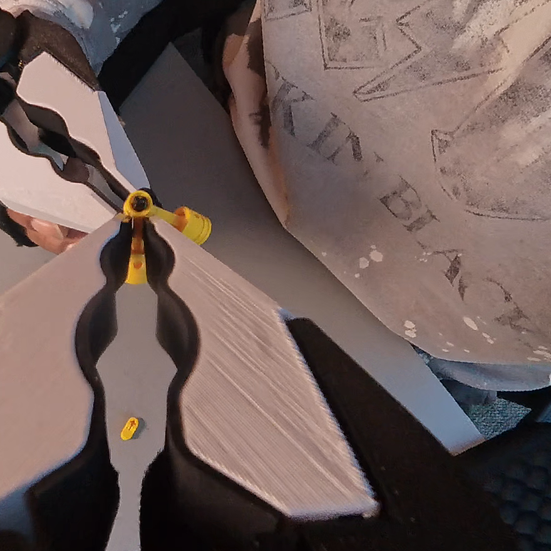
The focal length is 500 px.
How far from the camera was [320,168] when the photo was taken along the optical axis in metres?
0.362

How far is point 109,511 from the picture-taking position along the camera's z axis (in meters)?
0.331

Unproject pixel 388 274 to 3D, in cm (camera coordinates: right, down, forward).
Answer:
(7.1, -0.1, 38.3)

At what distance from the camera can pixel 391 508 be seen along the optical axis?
7.1 centimetres

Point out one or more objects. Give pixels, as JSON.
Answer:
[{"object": "yellow connector", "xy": [134, 260]}]

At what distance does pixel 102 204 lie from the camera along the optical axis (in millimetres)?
181

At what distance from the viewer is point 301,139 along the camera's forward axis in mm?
357

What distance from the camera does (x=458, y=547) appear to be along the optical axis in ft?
0.224

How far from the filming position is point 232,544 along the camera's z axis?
0.238 ft

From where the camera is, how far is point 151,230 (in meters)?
0.126
